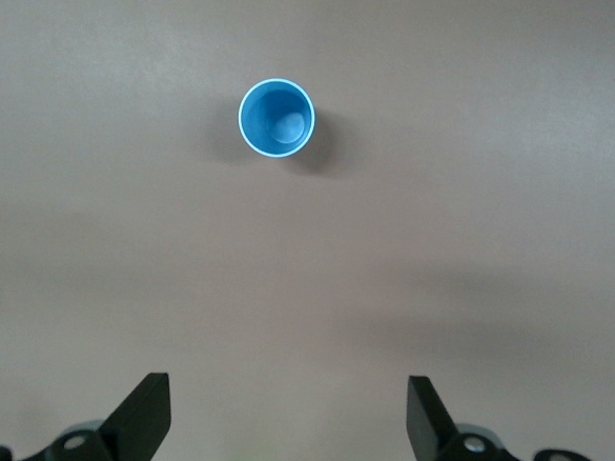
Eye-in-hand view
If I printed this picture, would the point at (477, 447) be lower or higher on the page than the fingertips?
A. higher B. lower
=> B
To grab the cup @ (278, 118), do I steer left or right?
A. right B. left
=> B
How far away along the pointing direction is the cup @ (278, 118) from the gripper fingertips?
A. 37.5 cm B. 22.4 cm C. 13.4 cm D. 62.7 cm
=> A
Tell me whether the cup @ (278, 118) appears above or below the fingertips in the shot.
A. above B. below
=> A
